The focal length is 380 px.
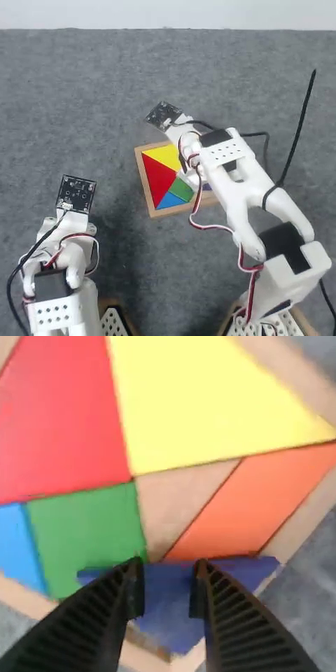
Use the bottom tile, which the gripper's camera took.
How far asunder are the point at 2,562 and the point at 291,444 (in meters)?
0.102

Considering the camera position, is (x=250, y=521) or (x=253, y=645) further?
(x=250, y=521)

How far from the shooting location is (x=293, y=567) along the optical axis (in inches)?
5.63

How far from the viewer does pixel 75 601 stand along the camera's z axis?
0.103m

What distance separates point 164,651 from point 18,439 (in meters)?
0.092

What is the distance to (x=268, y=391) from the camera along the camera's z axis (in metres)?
0.118

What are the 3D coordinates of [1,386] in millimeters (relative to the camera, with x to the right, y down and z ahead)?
(-48, -34, 113)

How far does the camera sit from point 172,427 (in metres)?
0.118

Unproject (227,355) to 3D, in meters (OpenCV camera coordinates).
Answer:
(0.018, -0.044, 0.115)

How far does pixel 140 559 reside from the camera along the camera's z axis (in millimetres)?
128

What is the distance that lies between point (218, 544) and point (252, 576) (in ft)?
0.051

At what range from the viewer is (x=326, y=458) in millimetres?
125

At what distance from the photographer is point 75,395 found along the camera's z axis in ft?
0.376

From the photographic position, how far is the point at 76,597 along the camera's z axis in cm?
10.4

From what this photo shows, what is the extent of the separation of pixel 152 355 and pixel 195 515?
5.1 centimetres

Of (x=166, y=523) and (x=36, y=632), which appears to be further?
(x=166, y=523)

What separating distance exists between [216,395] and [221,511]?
0.121 feet

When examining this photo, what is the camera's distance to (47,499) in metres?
0.122

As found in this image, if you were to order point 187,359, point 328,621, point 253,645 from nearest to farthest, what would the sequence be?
point 253,645, point 187,359, point 328,621

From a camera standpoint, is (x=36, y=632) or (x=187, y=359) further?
(x=187, y=359)

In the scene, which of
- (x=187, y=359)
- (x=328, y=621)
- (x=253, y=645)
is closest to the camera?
(x=253, y=645)

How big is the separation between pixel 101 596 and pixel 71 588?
0.026 m

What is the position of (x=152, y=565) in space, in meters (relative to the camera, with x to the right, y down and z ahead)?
(-0.005, 0.021, 0.130)
